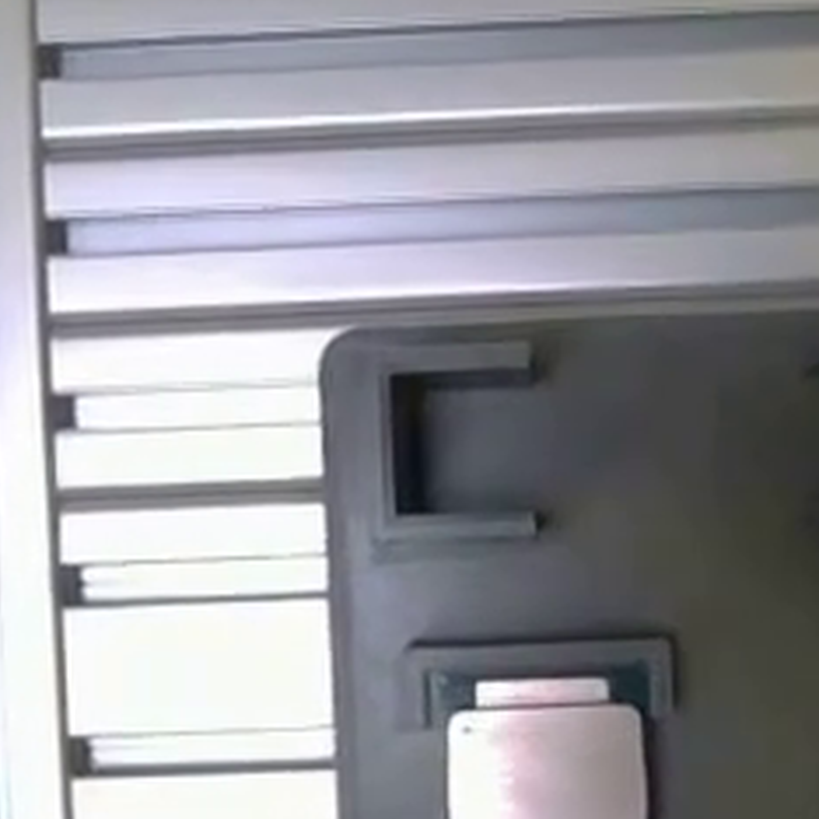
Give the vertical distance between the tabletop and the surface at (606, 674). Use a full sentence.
The surface at (606, 674) is 1.6 cm above the tabletop.
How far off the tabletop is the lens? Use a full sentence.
The camera is 31.0 cm above the tabletop.
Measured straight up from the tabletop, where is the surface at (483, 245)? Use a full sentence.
Measured up from the tabletop, the surface at (483, 245) is at 0.0 cm.
